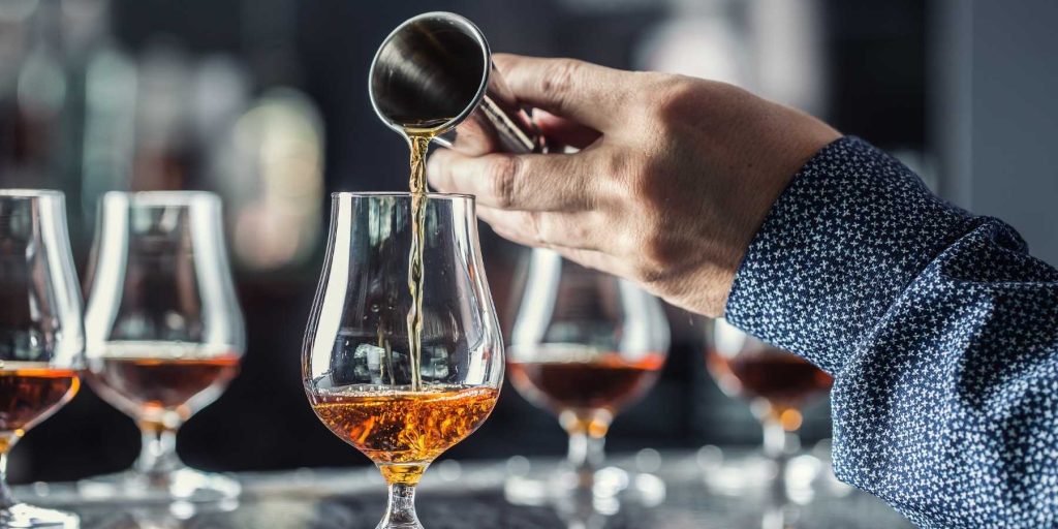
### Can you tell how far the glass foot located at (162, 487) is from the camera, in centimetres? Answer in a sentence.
The distance between the lens and the glass foot located at (162, 487) is 92.7 cm.

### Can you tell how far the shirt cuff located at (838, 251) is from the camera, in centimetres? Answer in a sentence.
The distance between the lens and the shirt cuff located at (838, 251) is 78.1 cm.

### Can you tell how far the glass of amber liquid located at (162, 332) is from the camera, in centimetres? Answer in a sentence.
The distance between the lens and the glass of amber liquid located at (162, 332) is 93.3 cm.

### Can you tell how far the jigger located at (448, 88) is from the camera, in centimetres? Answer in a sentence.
The distance between the lens and the jigger located at (448, 88) is 80.0 cm.

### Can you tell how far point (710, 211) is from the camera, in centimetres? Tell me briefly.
The distance between the lens and point (710, 211) is 79.3 cm.

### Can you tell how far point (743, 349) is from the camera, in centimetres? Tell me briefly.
The distance between the lens and point (743, 349) is 102.4 cm.

